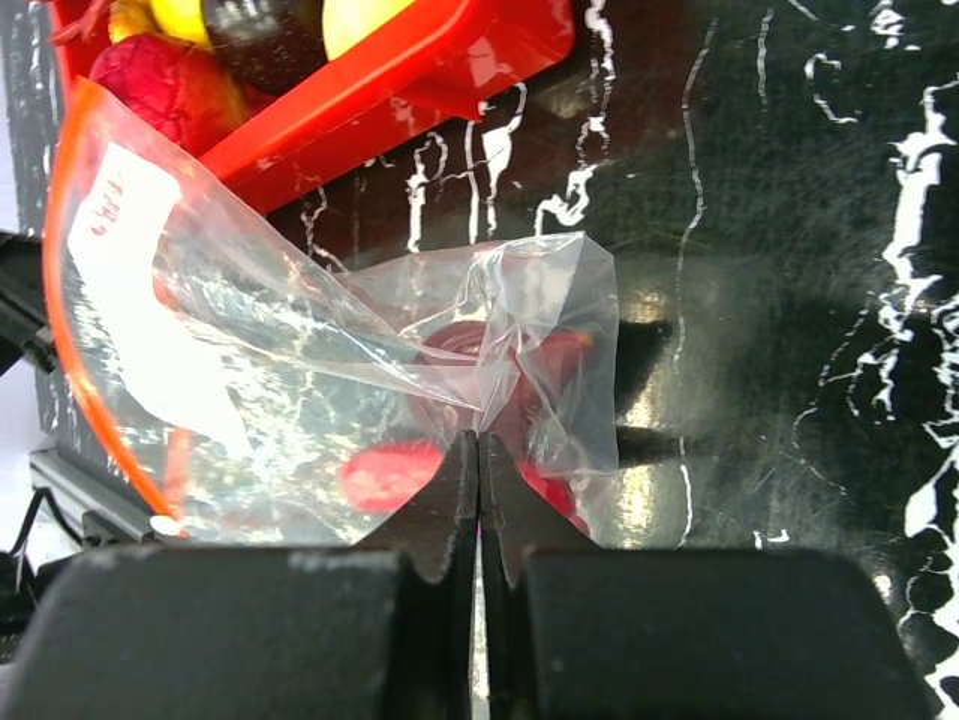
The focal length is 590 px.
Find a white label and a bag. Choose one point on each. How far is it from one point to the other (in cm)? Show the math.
White label: pixel (171, 371), depth ≈ 19.8 cm
Bag: pixel (277, 398), depth ≈ 19.2 cm
Difference across the image ≈ 3.9 cm
Depth difference = 19.8 - 19.2 = 0.6 cm
Straight-line distance = √(difference across the image² + depth difference²) = √(3.9² + 0.6²) = 3.9 cm
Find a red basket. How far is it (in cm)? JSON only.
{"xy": [444, 56], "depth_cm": 16.4}
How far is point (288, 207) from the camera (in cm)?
33.5
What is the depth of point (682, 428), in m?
0.206
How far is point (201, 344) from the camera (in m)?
0.193
